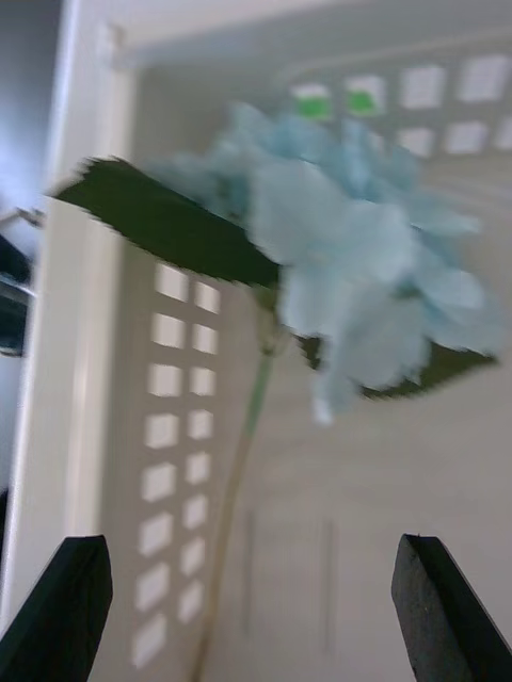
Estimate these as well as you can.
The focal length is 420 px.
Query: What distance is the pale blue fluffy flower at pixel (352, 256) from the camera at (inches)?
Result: 5.9 inches from the camera.
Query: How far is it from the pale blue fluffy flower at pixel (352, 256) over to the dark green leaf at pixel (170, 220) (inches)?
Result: Looks like 2.7 inches.
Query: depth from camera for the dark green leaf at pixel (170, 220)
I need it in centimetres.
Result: I'd estimate 15.9 centimetres.
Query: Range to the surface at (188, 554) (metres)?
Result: I'd estimate 0.236 metres.
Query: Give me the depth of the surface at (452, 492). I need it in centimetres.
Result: It's roughly 22.6 centimetres from the lens.
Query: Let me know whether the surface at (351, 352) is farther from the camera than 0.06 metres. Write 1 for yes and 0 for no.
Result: 1
